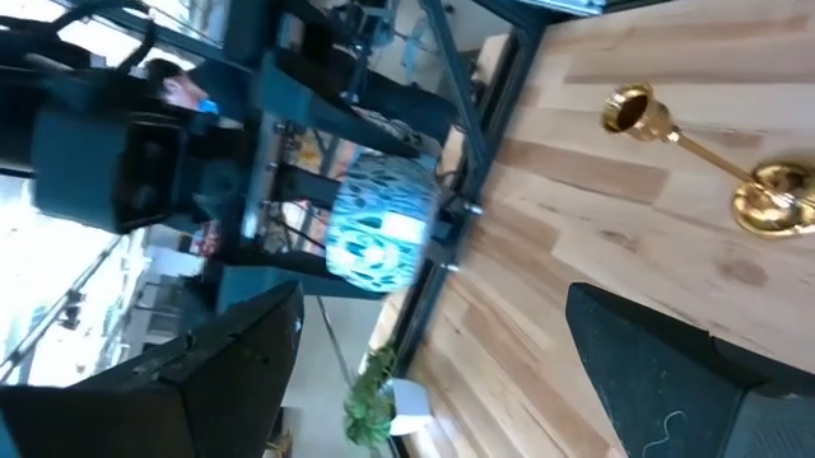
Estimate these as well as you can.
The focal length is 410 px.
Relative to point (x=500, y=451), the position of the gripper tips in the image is higher.
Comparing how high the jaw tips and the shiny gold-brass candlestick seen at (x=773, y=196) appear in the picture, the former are lower.
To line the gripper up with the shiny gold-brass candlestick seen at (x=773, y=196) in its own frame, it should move 27.1 centimetres right and 2.6 centimetres down.
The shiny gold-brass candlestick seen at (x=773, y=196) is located 34.4 centimetres from the end effector's fingertips.
